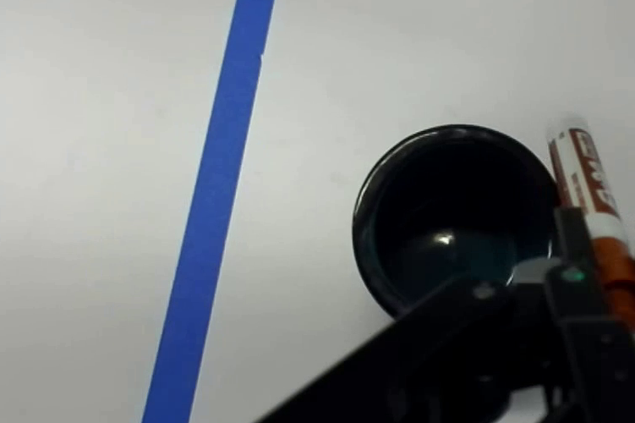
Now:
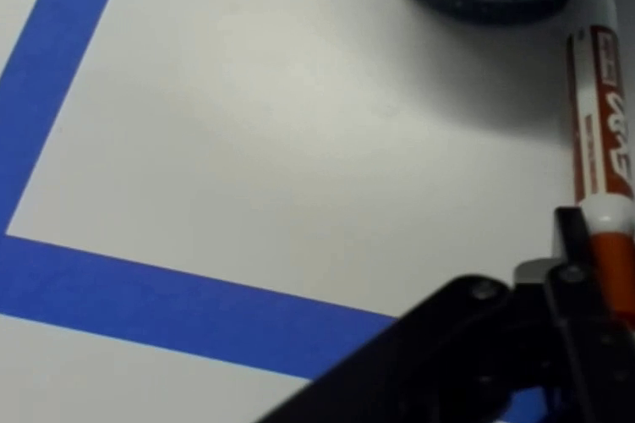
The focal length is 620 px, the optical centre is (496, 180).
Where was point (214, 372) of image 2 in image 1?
out of view
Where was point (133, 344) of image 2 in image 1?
out of view
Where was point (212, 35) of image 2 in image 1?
[274, 371]
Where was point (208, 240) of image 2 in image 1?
out of view
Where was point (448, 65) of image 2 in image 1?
hidden
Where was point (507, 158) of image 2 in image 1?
out of view
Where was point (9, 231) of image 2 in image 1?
out of view
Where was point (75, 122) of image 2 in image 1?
out of view
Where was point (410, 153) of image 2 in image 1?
out of view
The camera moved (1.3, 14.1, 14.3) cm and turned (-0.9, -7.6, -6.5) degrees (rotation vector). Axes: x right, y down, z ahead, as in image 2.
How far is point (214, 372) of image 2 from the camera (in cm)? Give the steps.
Same point in image 1: out of view, so can't triangulate
Estimated depth ≈ 19.0 cm
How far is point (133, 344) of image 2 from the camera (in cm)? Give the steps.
Same point in image 1: out of view, so can't triangulate
Estimated depth ≈ 19.2 cm
